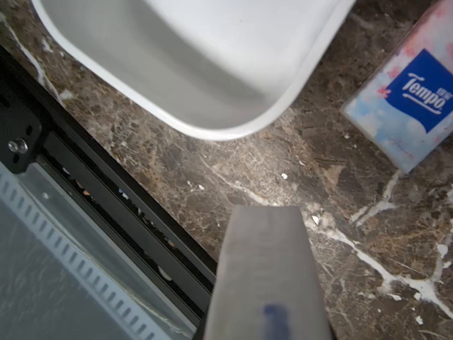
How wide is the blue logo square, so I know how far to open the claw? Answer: It measures about 0.032 meters.
